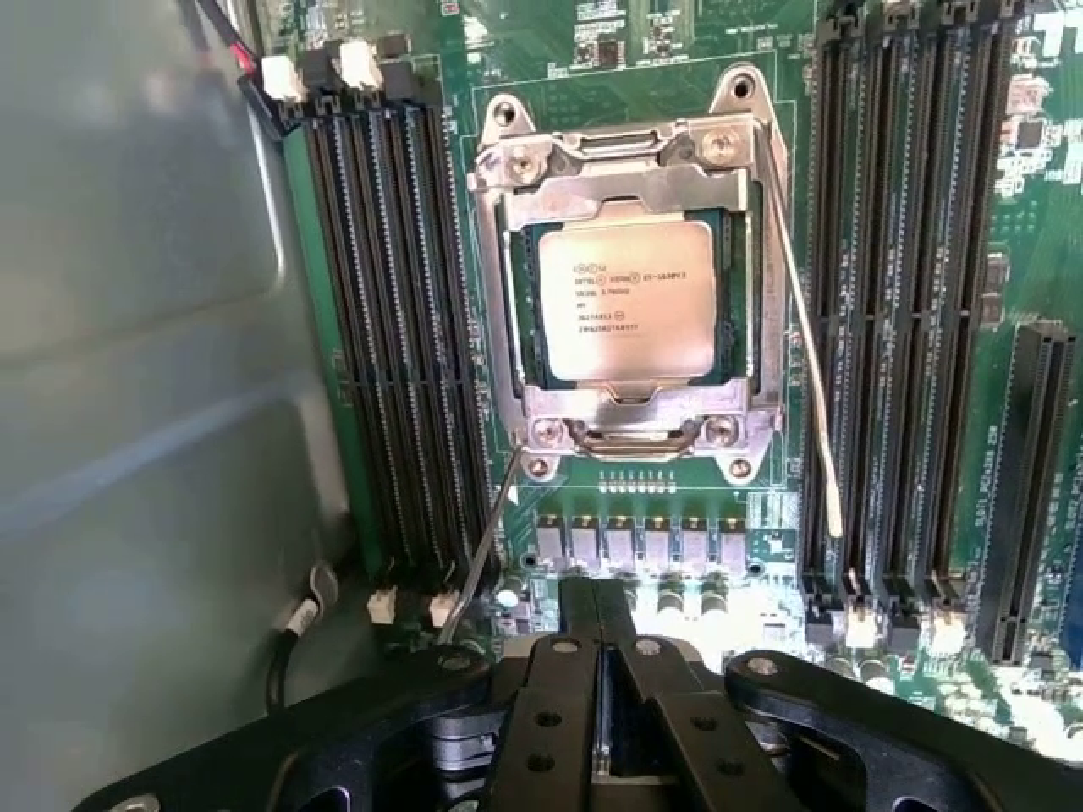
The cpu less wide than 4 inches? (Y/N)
Y
